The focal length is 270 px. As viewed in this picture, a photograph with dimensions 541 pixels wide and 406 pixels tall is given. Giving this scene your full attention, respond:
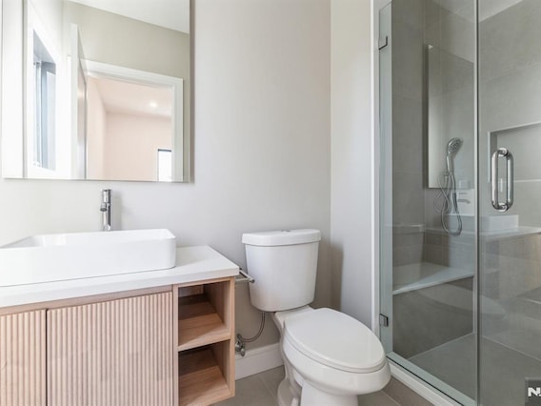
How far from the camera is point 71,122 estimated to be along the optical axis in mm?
1217

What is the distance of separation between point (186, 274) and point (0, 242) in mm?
796

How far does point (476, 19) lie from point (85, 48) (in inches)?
73.9

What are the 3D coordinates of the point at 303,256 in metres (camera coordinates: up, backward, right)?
(-0.29, -1.43, 0.18)

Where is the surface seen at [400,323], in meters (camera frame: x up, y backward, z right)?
(-0.66, -1.46, 0.71)

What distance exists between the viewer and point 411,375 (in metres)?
1.29

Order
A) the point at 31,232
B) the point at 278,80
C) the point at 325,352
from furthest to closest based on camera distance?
the point at 278,80 → the point at 31,232 → the point at 325,352

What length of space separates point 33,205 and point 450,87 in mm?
2111

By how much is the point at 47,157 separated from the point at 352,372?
1.47 meters

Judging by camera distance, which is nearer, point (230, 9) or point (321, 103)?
point (230, 9)

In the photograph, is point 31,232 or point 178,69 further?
point 178,69

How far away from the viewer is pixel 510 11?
1.35m

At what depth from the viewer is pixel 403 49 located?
1.46m

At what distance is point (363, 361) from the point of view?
0.93 meters

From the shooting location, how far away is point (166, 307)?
938 millimetres

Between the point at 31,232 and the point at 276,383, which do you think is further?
the point at 276,383

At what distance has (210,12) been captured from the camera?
4.76ft

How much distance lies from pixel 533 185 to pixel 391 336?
1.07 meters

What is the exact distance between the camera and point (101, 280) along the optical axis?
0.86m

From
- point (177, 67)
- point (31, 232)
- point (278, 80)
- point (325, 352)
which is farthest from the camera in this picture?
point (278, 80)

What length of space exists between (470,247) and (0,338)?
1879 mm

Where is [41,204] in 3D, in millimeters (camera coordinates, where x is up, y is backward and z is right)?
(-6, -1173, -954)

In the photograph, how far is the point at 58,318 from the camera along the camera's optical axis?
2.68 feet
